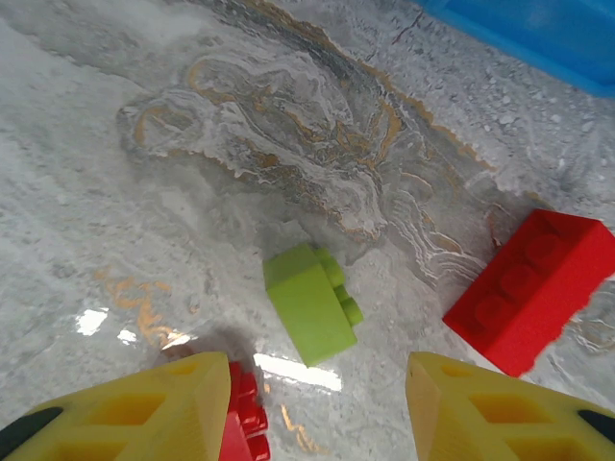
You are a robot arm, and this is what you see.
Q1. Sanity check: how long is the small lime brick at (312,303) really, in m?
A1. 0.040m

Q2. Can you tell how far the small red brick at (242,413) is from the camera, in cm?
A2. 12.7cm

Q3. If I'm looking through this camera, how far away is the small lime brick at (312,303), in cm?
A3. 11.9cm

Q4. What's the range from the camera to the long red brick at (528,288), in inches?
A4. 5.4in

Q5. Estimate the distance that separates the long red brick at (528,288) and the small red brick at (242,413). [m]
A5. 0.112m

